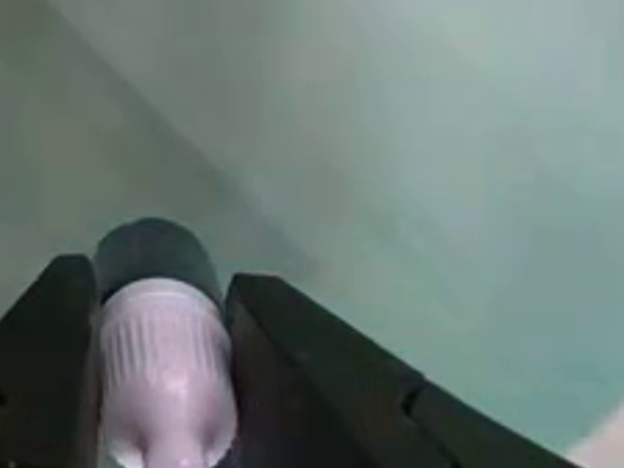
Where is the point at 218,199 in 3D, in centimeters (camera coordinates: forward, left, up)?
(14.1, 1.5, 0.5)

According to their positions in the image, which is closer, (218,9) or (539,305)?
(218,9)

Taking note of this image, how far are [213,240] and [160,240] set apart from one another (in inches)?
0.90

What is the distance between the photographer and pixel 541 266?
5.98 inches

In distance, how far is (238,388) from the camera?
94 millimetres

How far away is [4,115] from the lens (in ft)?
0.433

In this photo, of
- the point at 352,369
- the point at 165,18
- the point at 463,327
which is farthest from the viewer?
the point at 463,327

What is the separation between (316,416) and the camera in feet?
0.246

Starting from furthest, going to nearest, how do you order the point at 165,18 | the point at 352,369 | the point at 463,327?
the point at 463,327 > the point at 165,18 > the point at 352,369

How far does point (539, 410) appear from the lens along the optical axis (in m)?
0.159

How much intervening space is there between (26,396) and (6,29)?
7.7cm

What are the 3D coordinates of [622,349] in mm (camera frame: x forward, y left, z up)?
(158, -47, -17)

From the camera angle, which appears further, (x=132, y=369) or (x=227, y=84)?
(x=227, y=84)

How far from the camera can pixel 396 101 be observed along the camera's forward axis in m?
0.141

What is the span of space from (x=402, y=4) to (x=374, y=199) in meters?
0.030

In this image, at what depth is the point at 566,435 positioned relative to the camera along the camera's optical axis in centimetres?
16.1

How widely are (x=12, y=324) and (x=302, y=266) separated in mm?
69

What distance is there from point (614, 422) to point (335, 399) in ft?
0.324

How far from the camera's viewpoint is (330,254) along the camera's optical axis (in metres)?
0.146

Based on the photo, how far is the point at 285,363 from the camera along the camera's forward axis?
0.082 meters

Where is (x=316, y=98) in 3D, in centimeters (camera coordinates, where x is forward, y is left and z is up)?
(13.9, 0.0, 2.0)

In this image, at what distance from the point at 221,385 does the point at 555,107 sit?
0.076 meters
